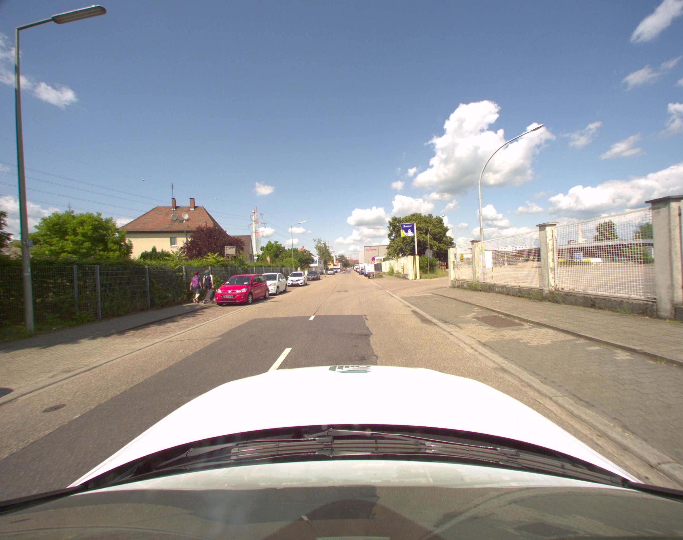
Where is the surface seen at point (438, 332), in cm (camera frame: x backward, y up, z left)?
(-597, -148, -215)

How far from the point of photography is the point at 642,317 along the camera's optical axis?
17.7 ft

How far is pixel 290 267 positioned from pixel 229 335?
1243 inches

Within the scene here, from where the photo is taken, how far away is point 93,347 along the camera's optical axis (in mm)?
6133

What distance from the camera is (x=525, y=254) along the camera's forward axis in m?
9.18

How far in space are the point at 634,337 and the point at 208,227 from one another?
32.8m

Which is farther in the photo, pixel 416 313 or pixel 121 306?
pixel 121 306

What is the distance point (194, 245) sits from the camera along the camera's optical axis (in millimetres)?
26811

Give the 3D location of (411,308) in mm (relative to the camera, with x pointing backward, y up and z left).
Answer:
(-9470, -1464, -2405)

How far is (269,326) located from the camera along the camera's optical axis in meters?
7.23

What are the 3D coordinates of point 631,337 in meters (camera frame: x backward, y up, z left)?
(-4.33, -1.15, -4.84)

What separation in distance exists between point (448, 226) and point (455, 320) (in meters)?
55.4

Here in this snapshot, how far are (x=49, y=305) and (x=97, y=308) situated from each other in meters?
1.29

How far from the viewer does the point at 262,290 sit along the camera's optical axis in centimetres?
1407

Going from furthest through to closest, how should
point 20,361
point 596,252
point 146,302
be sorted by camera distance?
point 146,302
point 596,252
point 20,361

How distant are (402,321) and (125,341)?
7238 millimetres

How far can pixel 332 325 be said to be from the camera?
6964mm

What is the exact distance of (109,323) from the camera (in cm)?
855

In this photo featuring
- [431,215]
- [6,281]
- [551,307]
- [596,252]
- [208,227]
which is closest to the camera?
[596,252]

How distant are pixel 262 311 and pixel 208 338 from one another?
158 inches

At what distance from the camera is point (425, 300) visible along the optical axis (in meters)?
10.9

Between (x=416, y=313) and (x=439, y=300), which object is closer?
(x=416, y=313)

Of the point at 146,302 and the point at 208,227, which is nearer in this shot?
the point at 146,302
